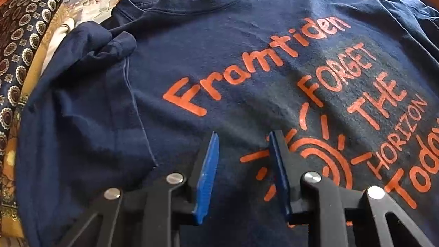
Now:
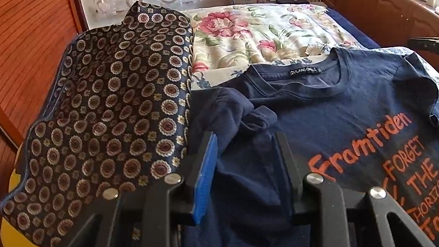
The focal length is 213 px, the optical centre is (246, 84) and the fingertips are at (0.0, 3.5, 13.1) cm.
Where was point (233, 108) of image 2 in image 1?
[76, 37]
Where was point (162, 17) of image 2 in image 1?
out of view
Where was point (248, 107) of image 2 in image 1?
[99, 35]
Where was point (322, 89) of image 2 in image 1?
out of view
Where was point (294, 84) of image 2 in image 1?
out of view
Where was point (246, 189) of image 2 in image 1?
[81, 131]
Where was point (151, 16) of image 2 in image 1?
out of view
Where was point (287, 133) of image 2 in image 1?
[150, 59]
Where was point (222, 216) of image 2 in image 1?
[62, 168]
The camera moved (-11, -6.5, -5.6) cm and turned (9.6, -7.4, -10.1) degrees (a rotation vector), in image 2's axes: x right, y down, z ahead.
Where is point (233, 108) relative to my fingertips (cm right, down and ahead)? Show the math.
Same point in image 1: (76, 37)
Lens distortion: too large to triangulate
Depth ≈ 22.2 cm
Right of the camera = (x − centre x) × depth ÷ focal length = (233 − 246) × 22.2 ÷ 213 = -1.4 cm
Down from the camera = (y − centre y) × depth ÷ focal length = (108 − 84) × 22.2 ÷ 213 = 2.5 cm
From the fingertips = (right, down, depth) − fingertips = (-1.4, 2.5, 22.2) − (0.0, 3.5, 13.1) = (-1.4, -1.0, 9.1) cm
Would the fingertips close on that exact spot? no
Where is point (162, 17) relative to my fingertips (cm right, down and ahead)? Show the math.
Same point in image 1: out of view, so can't triangulate
Depth ≈ 27.0 cm
Right of the camera ≈ -11.6 cm
Down from the camera ≈ -9.2 cm
From the fingertips = (right, down, depth) − fingertips = (-11.6, -9.2, 27.0) − (0.0, 3.5, 13.1) = (-11.6, -12.7, 13.9) cm
Would the fingertips close on that exact spot? no
